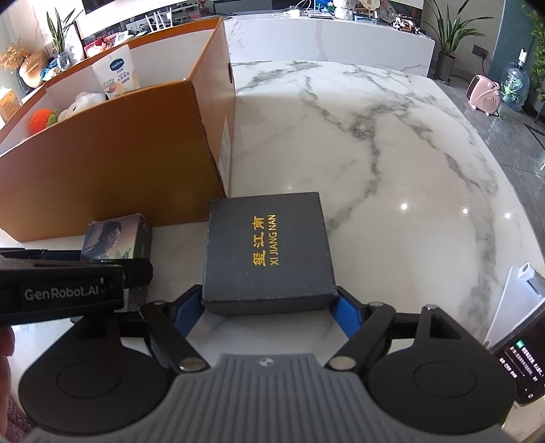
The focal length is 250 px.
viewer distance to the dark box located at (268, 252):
12.2 centimeters.
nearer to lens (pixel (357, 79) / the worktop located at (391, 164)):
The worktop located at (391, 164).
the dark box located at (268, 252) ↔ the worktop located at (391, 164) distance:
17.3 centimeters.
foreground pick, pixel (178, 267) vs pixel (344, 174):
Pixel (178, 267).
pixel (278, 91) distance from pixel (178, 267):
26.4 centimeters.
